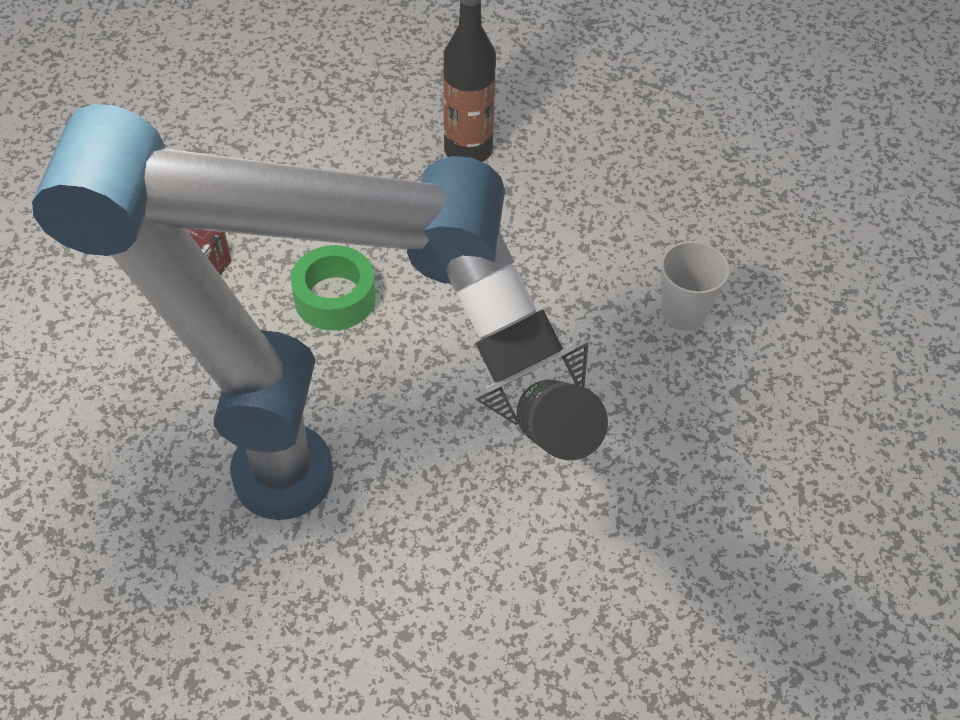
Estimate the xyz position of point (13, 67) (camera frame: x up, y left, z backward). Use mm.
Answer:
(475, 758, -2058)

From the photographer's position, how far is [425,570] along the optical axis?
5.072 feet

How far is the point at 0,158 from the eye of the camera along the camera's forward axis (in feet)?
6.359

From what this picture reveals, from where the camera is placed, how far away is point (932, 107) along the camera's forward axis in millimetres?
2041

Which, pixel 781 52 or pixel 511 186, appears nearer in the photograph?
pixel 511 186

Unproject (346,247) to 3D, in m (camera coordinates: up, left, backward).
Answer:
(0.158, 0.188, -1.783)

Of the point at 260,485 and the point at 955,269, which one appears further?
the point at 955,269

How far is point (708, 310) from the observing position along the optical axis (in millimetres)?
1736

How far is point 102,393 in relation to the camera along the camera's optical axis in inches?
66.50

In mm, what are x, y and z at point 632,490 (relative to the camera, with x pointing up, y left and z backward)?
(-167, -195, -1617)

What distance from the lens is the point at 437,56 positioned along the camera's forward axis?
209.2 centimetres

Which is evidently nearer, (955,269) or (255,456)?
(255,456)

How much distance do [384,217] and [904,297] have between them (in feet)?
2.825

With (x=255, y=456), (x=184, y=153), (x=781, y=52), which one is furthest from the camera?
(x=781, y=52)

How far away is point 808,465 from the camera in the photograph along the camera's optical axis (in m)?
1.643

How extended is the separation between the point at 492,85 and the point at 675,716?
922 millimetres

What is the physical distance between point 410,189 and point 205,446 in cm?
50.4

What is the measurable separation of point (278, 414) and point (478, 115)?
667mm

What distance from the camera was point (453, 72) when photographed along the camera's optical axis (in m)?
1.806

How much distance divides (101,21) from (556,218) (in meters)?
0.866

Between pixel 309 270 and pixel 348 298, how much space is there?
0.081 metres

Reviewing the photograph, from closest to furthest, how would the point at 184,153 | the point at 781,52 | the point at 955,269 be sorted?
the point at 184,153, the point at 955,269, the point at 781,52

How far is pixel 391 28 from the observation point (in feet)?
6.991
